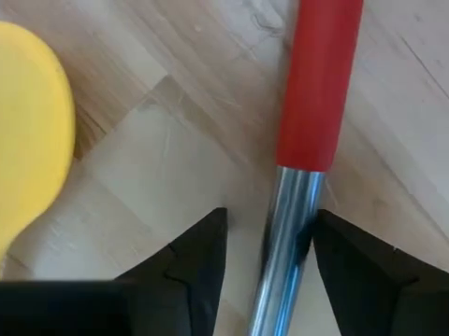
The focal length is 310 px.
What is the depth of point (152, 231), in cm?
11.1
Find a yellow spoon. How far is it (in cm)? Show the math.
Position in the image: (8, 105)
Opposite edges: (8, 23), (8, 245)
Apparent size = 245 − 23 = 222 px
Physical size ≈ 6.8 cm
Depth = focal length × physical size ÷ apparent size = 310 × 6.8 ÷ 222 = 9.5 cm
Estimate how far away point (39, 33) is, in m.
0.098
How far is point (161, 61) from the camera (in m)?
0.101
